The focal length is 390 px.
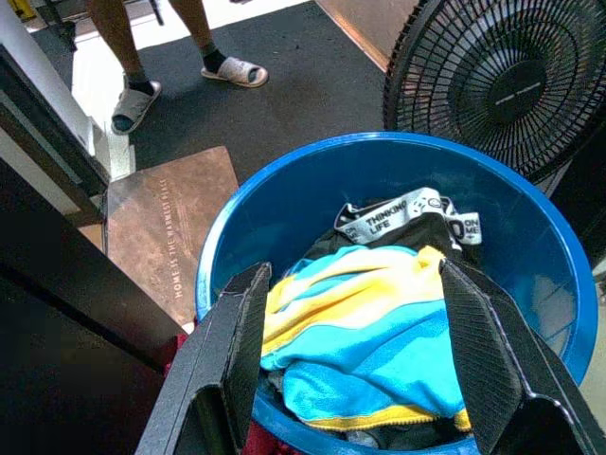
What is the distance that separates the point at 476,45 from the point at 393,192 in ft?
0.65

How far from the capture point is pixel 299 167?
1.340 ft

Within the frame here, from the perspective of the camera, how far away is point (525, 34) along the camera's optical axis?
0.46 metres

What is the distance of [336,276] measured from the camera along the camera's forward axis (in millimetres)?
364

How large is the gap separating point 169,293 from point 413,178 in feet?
2.26

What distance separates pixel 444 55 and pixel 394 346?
13.16 inches

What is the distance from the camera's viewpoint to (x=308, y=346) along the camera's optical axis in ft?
1.08

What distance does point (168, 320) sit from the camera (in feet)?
1.80

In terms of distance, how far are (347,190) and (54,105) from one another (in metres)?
0.92

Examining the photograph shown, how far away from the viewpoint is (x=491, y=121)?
1.674 ft

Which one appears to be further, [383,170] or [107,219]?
[107,219]

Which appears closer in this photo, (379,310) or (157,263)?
(379,310)

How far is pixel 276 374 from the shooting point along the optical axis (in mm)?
361

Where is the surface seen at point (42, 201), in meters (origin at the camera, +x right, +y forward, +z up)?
(-0.233, 0.341, 0.024)

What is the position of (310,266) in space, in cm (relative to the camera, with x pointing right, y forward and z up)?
(0.4, 39.7, -3.9)

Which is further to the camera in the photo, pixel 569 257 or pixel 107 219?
pixel 107 219

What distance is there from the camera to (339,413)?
32.4cm
